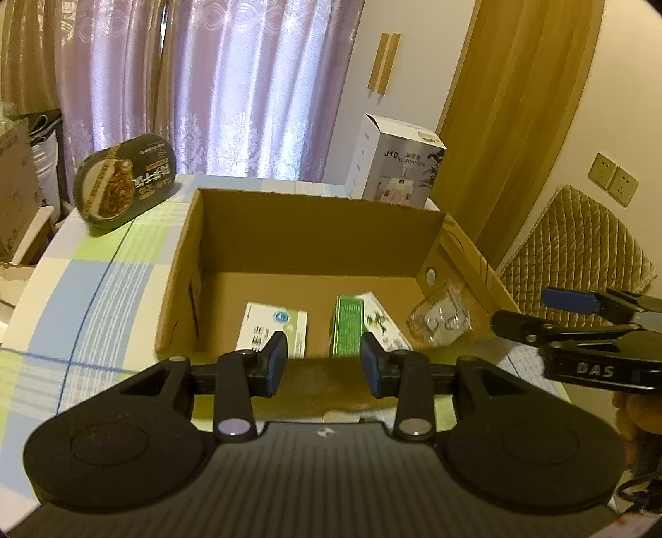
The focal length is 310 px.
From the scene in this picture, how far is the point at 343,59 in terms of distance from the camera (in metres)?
1.191

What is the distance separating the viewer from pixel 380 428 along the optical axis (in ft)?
0.197

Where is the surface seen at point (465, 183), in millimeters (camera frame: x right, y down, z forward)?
(382, -221, 770)

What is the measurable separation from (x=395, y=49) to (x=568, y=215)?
2.451ft

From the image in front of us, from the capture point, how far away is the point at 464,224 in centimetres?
87.8

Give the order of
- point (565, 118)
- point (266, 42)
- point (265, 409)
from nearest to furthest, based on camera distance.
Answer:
point (265, 409), point (565, 118), point (266, 42)

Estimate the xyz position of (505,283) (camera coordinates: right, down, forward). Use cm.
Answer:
(61.5, 6.9, 93.4)

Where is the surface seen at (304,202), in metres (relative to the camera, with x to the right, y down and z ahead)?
(-0.026, -0.072, 0.362)

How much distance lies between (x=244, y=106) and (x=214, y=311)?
1.226 metres

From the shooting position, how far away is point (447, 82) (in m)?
0.598

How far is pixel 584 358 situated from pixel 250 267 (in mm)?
387

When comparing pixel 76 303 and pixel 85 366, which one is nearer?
pixel 85 366

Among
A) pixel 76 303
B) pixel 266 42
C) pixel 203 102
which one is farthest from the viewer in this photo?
pixel 203 102

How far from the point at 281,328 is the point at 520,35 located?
84.1 cm

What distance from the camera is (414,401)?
0.070 metres

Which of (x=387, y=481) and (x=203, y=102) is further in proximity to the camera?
(x=203, y=102)

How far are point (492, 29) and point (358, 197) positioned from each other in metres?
0.535

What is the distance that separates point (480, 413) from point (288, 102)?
1464mm

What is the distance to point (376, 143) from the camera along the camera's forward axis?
19.74 inches

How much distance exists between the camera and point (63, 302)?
298 millimetres

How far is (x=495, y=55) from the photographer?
0.528 meters

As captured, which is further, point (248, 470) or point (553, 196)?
point (553, 196)

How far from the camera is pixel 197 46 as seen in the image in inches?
39.51
